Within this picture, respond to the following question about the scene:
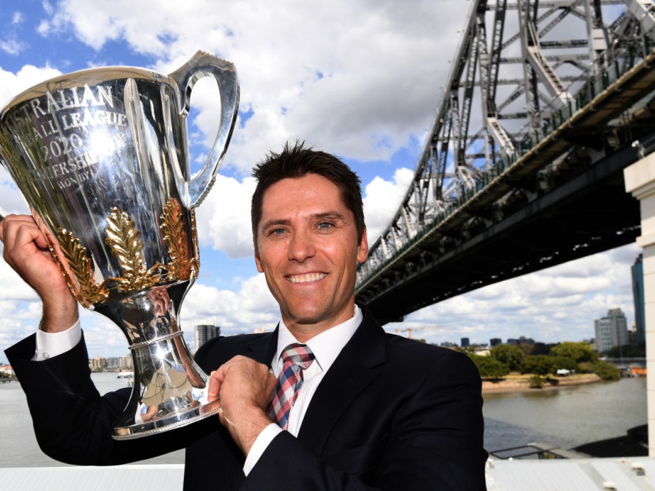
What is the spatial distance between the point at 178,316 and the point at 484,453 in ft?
2.19

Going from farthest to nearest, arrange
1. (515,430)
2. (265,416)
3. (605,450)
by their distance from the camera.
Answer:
(515,430) → (605,450) → (265,416)

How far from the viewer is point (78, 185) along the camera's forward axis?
3.86 feet

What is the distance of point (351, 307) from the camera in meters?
1.57

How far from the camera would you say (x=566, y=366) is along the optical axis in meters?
68.4

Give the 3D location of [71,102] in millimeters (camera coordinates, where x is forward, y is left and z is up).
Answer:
(1149, 462, 258)

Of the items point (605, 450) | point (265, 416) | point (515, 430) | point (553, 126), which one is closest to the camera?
point (265, 416)

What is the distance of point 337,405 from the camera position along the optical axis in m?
1.33

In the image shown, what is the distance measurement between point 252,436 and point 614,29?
26.6 meters

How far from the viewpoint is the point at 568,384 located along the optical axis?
6520 cm

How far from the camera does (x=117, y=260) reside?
121 cm

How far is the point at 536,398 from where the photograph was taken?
51.7 metres

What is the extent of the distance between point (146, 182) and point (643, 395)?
183 feet

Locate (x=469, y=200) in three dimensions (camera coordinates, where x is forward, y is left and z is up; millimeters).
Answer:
(22172, -4886, 1538)

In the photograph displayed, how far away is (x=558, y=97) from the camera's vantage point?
71.4ft

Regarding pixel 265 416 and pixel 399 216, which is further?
pixel 399 216

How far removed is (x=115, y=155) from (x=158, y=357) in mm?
419

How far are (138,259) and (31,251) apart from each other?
259 millimetres

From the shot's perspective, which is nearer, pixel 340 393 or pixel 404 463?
pixel 404 463

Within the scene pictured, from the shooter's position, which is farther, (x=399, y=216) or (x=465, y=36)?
(x=399, y=216)

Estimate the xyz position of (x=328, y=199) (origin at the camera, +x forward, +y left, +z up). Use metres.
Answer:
(1.42, 0.00, 0.10)

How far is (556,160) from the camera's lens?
19939 mm

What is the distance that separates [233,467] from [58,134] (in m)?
0.80
